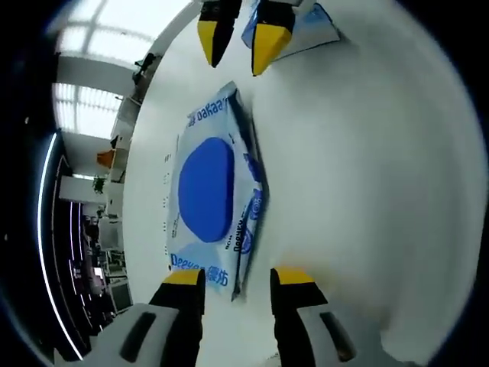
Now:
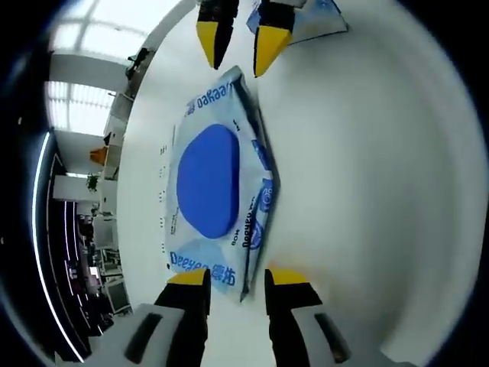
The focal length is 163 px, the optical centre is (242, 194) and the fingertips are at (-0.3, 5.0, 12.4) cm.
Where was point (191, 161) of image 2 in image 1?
[191, 171]
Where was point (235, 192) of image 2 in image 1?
[230, 201]
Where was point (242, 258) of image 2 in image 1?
[234, 261]
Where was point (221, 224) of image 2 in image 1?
[216, 229]
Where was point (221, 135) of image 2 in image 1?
[217, 148]
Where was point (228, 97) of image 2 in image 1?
[224, 112]
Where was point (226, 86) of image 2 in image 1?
[222, 100]
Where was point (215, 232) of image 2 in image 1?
[212, 237]
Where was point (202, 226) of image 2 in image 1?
[200, 231]
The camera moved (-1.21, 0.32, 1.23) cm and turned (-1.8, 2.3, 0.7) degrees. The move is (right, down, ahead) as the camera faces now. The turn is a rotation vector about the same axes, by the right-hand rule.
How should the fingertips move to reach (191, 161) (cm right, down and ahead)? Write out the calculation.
Same point in image 1: (191, 171)
Lens distortion: small
With the camera's turn undone = (191, 171) rotated by (1.8, -2.3, -0.7) degrees = (183, 166)
Disparity in x = 183 - 191 = -8 px, too small to triangulate
Depth ~ 16.7 cm
Right of the camera ~ -5.5 cm
Down from the camera ~ -3.5 cm
From the fingertips = (right, down, depth) - fingertips = (-5.5, -3.5, 16.7) - (-0.3, 5.0, 12.4) = (-5.2, -8.5, 4.3) cm
If I closed now, would that point be between the fingertips? no
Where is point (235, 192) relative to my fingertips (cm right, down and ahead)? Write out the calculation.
Same point in image 1: (230, 201)
Lens distortion: small
With the camera's turn undone = (230, 201) rotated by (1.8, -2.3, -0.7) degrees = (223, 196)
Disparity in x = 223 - 235 = -12 px
Pixels from centre = 223 - 242 = -19 px
Depth = (focal length * move right - pixels from centre * move ahead) / disparity = (163 * (-1.21) - (-19) * 1.23) / (-12) = (-197.23 - (-23.37)) / (-12) = -173.86 / (-12) = 14.5 cm
Right of the camera = (x - centre x) * depth / focal length = (235 - 242) * 14.5 / 163 = -0.6 cm
Down from the camera = (y - centre y) * depth / focal length = (192 - 194) * 14.5 / 163 = -0.2 cm
From the fingertips = (right, down, depth) - fingertips = (-0.6, -0.2, 14.5) - (-0.3, 5.0, 12.4) = (-0.3, -5.2, 2.1) cm
If I closed now, would that point be between the fingertips? no
